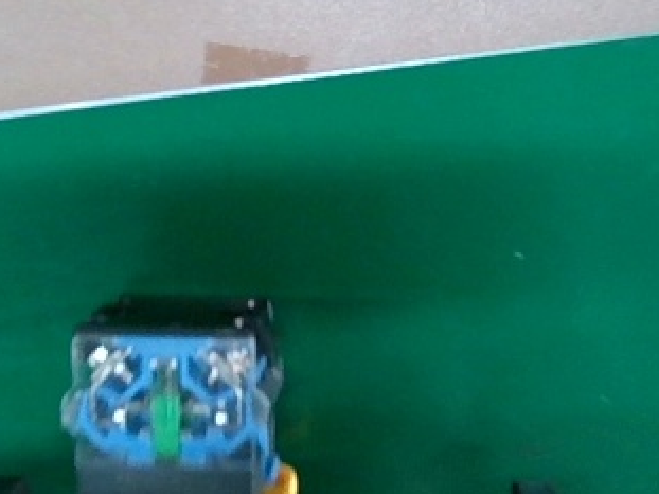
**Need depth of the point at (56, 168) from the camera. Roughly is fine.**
Maybe 163mm.

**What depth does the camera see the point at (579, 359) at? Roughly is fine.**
I'd estimate 166mm.

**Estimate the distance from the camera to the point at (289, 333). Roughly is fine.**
168mm.

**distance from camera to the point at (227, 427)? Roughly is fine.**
Maybe 140mm.

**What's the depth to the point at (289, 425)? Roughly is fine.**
It's 172mm away.

